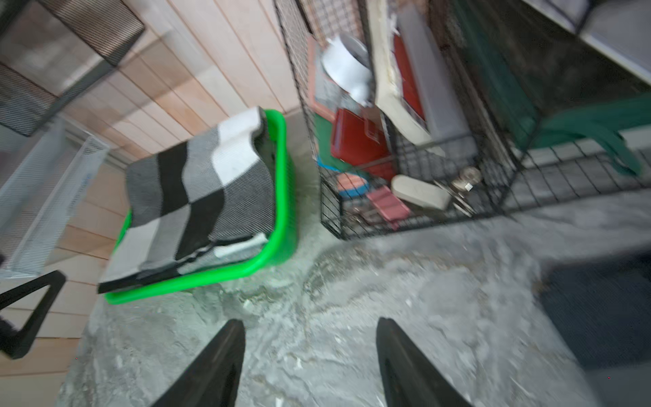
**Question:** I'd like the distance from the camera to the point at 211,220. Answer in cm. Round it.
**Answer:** Estimated at 34 centimeters.

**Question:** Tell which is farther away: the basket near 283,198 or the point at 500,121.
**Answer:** My answer is the basket near 283,198.

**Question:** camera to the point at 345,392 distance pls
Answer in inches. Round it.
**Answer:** Maybe 10 inches.

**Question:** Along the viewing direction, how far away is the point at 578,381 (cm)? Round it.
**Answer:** 19 centimeters from the camera.

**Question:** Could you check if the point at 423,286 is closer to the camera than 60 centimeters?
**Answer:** Yes.

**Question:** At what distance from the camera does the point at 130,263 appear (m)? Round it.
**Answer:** Its depth is about 0.35 meters.

